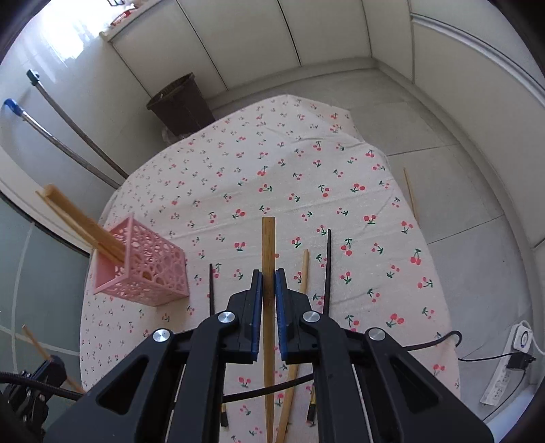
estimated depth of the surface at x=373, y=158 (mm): 248
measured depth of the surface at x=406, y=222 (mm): 193
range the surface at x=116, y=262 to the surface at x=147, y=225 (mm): 138
